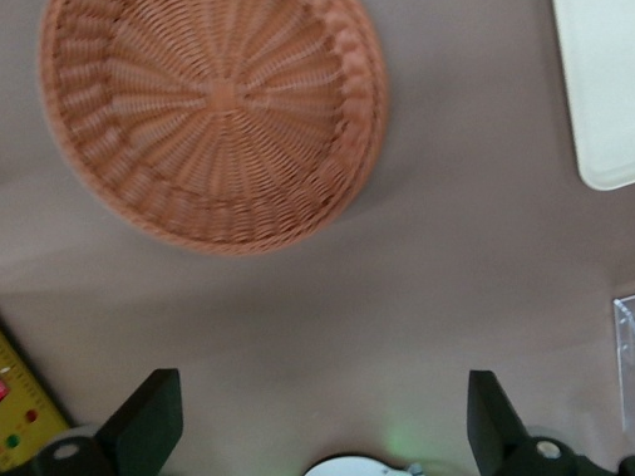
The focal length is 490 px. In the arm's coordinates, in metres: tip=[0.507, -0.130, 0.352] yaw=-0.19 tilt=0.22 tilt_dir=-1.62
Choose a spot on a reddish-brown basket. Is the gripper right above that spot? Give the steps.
Reddish-brown basket: at (215, 77)
Where the gripper would land: (338, 147)
Error right in the picture ≈ -0.111 m
Error up in the picture ≈ 0.064 m
Picture right, in the arm's axes = (cos(yaw), sin(yaw)) = (cos(-0.19), sin(-0.19)) = (0.982, -0.189)
Picture up, in the arm's axes = (-sin(yaw), cos(yaw)) = (0.189, 0.982)
Move = error right × picture right + error up × picture up = -0.111 × (0.982, -0.189) + 0.064 × (0.189, 0.982) = (-0.097, 0.084) m
Target = tip + move = (0.507, -0.130) + (-0.097, 0.084) = (0.410, -0.046) m
Distance to move = √((-0.097)² + 0.084²) = 0.128 m
Lined up (within 0.02 m)? 0.128 ≥ 0.02, so no
